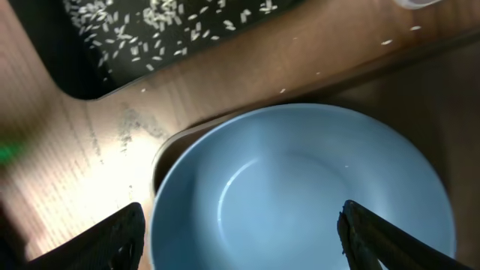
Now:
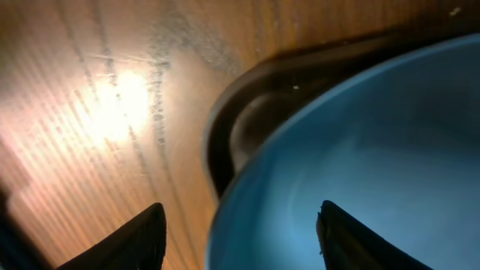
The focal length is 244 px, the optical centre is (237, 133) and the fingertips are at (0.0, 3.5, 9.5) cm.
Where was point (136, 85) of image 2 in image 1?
[111, 153]
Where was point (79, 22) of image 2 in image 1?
[76, 120]
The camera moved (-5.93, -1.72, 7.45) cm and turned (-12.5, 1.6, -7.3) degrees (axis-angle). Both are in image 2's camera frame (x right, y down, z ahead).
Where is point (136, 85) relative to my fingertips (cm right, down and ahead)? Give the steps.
Same point in image 1: (111, 153)
Lens distortion: small
With the camera's turn undone = (111, 153) rotated by (12.5, -1.6, 7.3) degrees = (102, 82)
Parallax in x = 102 - 136 = -34 px
Pixels from centre = 102 - 237 = -135 px
Depth = (focal length · move right - pixels from centre · move ahead) / parallax = (244 · (-5.93) - (-135) · 7.45) / (-34) = (-1446.92 - (-1005.75)) / (-34) = -441.17 / (-34) = 13.0 cm
Right of the camera = (x - centre x) · depth / focal length = (136 - 237) · 13.0 / 244 = -5.4 cm
Down from the camera = (y - centre y) · depth / focal length = (85 - 133) · 13.0 / 244 = -2.6 cm
Offset = (right, down, depth) - fingertips = (-5.4, -2.6, 13.0) - (0.0, 3.5, 9.5) = (-5.4, -6.1, 3.5) cm
Between the fingers? no
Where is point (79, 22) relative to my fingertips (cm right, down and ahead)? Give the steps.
Same point in image 1: (76, 120)
Lens distortion: small
With the camera's turn undone = (76, 120) rotated by (12.5, -1.6, 7.3) degrees = (65, 42)
Parallax in y = 42 - 22 = 20 px
Pixels from centre = 42 - 133 = -91 px
Depth = (focal length · move down - pixels from centre · move ahead) / parallax = (244 · (-1.72) - (-91) · 7.45) / 20 = (-419.68 - (-677.95)) / 20 = 258.27 / 20 = 12.9 cm
Right of the camera ≈ -8.5 cm
Down from the camera ≈ -6.0 cm
Offset = (right, down, depth) - fingertips = (-8.5, -6.0, 12.9) - (0.0, 3.5, 9.5) = (-8.5, -9.5, 3.4) cm
Between the fingers? no
